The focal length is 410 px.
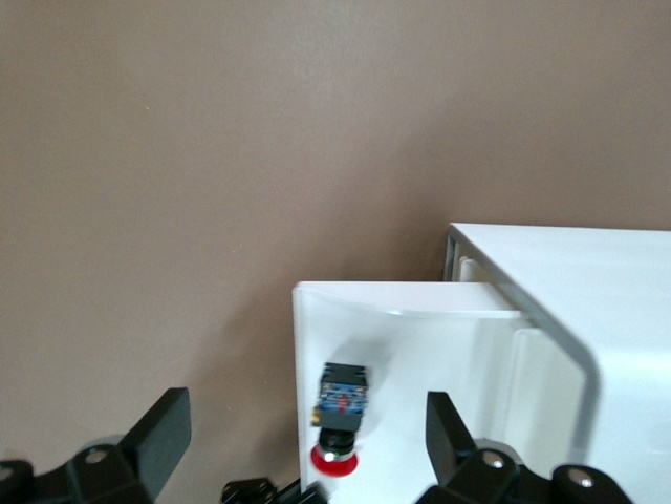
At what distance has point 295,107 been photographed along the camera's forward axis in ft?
1.32

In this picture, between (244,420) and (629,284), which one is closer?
(629,284)

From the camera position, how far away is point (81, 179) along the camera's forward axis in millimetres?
431

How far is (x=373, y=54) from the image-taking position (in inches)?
15.13

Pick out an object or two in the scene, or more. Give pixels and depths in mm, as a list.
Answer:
- drawer [419,352]: 290 mm
- button [338,417]: 287 mm

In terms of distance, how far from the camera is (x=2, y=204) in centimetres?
44.3

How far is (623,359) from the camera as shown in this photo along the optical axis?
6.37 inches

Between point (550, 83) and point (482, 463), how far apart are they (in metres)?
0.39

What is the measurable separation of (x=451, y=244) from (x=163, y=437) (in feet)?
1.16

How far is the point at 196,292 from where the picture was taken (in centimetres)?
46.6

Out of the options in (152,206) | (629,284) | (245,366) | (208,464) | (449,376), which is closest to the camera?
(629,284)

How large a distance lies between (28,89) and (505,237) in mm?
490

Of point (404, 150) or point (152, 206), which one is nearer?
point (404, 150)

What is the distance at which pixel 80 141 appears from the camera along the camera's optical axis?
0.42 m

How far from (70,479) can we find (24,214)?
0.46 meters

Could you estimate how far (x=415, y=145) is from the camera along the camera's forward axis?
16.08 inches

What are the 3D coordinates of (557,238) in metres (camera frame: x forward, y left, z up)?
(0.367, -0.200, 0.013)

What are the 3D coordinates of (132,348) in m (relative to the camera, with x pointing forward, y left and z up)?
(0.491, 0.250, -0.115)
